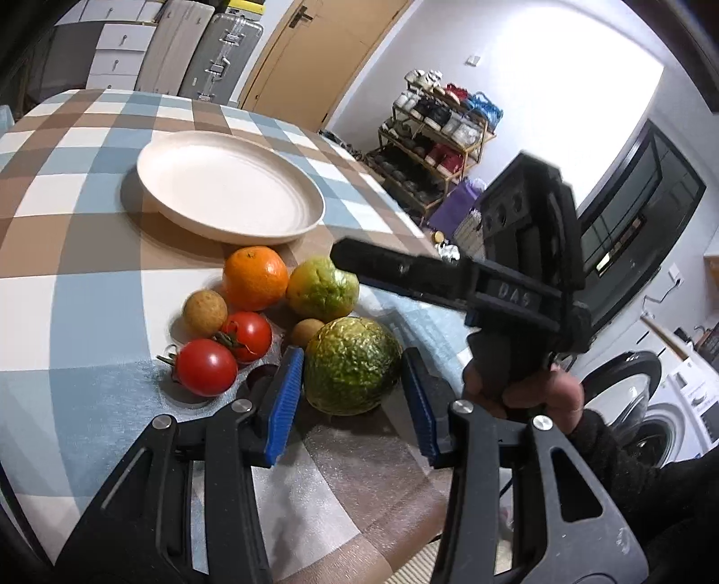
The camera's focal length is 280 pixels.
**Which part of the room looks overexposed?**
The white wall at the upper right

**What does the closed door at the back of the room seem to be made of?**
Wood

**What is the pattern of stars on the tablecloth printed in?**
The tablecloth has no star pattern; it is checked in blue, brown and white.

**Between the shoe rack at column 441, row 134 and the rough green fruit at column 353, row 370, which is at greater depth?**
the shoe rack

